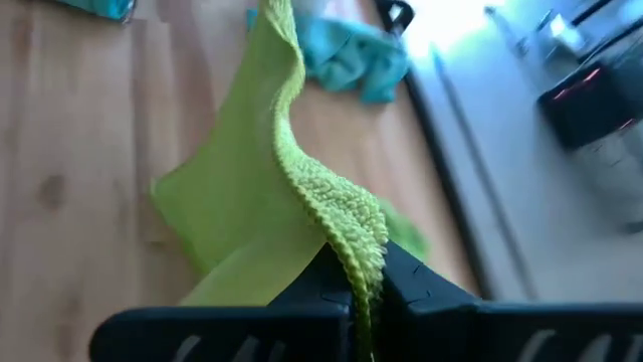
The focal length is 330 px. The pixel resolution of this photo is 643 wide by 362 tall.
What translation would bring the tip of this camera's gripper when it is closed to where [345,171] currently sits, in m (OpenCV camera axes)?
(0.014, -0.033, 0.336)

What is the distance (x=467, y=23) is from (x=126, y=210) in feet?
10.216

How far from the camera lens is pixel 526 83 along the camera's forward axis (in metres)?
2.733

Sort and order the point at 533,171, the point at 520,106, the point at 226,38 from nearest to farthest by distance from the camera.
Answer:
the point at 226,38, the point at 533,171, the point at 520,106

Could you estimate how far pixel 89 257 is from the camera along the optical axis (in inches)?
11.29

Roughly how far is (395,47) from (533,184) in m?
2.155

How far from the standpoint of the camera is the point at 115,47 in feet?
1.234

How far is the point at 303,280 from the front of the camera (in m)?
0.068

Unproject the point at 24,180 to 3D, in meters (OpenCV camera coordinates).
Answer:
(-0.272, -0.002, 0.289)

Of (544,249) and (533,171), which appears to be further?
(533,171)

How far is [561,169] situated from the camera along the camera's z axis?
244.7 centimetres

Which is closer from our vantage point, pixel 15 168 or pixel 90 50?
pixel 15 168

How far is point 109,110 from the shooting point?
0.345 meters

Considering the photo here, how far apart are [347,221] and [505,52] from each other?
3322 millimetres

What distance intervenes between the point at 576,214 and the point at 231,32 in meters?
2.681

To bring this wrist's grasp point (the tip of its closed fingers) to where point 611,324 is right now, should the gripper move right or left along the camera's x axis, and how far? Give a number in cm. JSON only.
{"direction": "right", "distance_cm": 2.0}

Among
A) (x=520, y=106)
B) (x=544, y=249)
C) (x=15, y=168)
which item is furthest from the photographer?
(x=520, y=106)

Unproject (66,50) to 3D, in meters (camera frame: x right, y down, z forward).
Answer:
(-0.284, -0.143, 0.351)

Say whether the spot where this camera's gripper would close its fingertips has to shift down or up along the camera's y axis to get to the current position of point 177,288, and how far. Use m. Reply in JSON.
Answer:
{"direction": "down", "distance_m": 0.082}

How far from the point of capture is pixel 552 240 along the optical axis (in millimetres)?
2052

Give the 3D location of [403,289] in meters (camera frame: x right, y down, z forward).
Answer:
(0.015, 0.021, 0.063)

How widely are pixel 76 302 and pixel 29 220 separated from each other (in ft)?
0.273

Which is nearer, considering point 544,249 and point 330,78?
point 330,78

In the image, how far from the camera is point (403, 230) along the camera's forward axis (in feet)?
1.425

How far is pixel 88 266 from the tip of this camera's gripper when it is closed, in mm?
287

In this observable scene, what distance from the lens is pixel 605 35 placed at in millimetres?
2978

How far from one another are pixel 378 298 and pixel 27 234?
0.336 m
